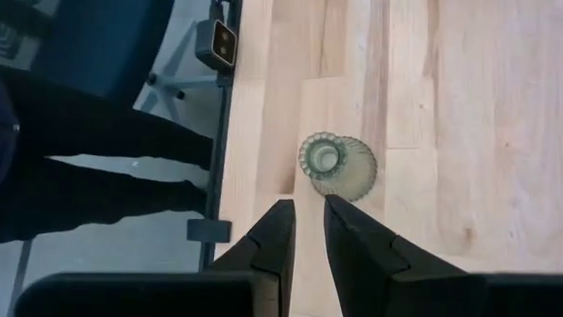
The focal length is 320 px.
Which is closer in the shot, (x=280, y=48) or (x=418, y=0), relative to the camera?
(x=418, y=0)

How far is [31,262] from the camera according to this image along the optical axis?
1611 mm

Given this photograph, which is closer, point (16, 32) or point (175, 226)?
point (16, 32)

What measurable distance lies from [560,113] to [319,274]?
260 mm

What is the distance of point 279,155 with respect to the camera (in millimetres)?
360

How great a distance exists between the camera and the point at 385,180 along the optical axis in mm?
315

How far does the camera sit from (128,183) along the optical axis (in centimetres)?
96.7

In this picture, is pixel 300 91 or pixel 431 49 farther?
pixel 300 91

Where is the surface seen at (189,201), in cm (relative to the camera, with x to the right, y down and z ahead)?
(-35.4, 16.4, 121.6)

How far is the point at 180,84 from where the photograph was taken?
1393mm

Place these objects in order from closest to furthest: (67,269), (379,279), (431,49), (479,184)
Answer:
(379,279) → (479,184) → (431,49) → (67,269)

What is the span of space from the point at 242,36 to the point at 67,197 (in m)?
0.653

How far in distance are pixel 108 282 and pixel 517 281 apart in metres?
0.046

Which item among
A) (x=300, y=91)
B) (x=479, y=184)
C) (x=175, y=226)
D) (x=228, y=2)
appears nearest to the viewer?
(x=479, y=184)

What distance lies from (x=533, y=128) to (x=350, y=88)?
0.168m

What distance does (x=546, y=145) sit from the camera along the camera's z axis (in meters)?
0.271

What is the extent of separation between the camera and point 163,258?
133.0cm

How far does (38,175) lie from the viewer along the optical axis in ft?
2.309

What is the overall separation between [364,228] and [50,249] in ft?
6.440

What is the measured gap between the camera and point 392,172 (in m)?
0.313

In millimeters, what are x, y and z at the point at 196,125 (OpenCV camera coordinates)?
(-370, -143, 1369)

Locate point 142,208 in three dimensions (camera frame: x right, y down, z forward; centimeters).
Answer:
(-45.3, 16.5, 103.0)

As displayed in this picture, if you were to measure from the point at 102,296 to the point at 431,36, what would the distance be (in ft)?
1.183
